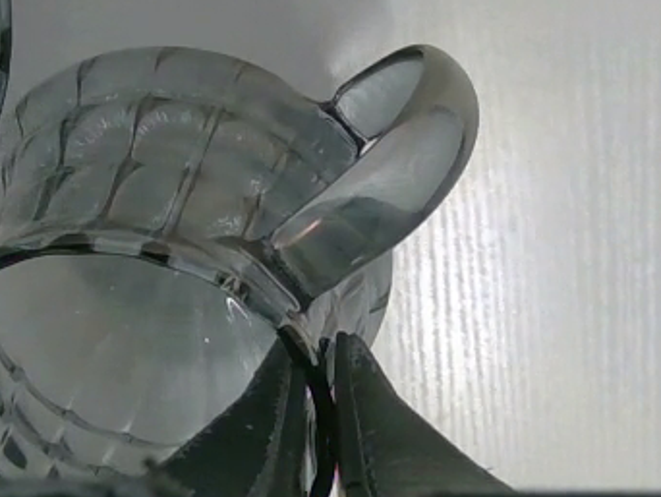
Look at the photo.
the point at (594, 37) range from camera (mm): 207
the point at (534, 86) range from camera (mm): 211
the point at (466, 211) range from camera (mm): 222
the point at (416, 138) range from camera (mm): 126
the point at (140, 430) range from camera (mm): 161
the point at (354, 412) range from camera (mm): 100
